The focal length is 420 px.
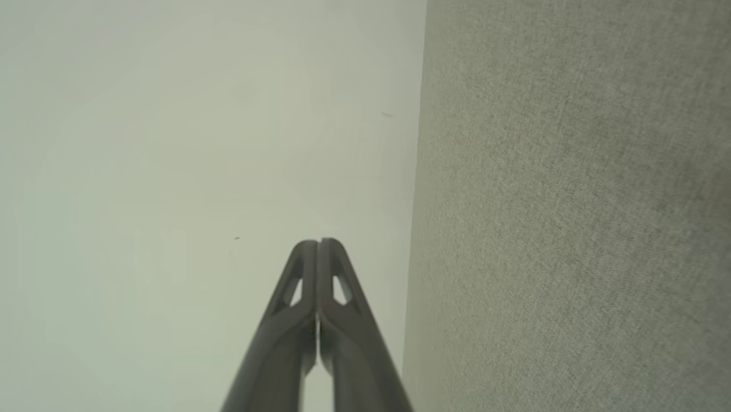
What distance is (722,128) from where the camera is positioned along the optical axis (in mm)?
127

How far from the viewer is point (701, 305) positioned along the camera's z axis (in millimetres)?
133

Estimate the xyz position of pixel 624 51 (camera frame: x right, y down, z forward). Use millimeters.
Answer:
(95, -57, 163)

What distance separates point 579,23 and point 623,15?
0.086 feet

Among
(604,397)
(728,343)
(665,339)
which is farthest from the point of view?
(604,397)

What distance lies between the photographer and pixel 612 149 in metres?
0.170

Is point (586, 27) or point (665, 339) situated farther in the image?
point (586, 27)

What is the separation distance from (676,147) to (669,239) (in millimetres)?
30

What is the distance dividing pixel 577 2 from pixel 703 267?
0.121 meters

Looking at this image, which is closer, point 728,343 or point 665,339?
point 728,343

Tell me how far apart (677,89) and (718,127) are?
2.0 cm

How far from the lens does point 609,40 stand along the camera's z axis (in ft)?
0.559

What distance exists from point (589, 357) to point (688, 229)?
7.4 centimetres

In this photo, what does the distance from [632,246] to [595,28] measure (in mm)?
89

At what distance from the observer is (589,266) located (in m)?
0.182

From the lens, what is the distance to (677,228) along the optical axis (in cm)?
14.2

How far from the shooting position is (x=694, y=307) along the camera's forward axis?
13.6cm

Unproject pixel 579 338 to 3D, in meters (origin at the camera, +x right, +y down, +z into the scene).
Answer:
(0.096, 0.060, 0.188)

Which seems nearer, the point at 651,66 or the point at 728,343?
the point at 728,343

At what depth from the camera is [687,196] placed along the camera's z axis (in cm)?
13.8

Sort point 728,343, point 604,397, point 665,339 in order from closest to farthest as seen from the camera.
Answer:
point 728,343, point 665,339, point 604,397

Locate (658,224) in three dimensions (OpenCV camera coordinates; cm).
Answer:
(10.1, 0.6, 14.9)

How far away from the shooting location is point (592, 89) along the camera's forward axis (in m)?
0.180
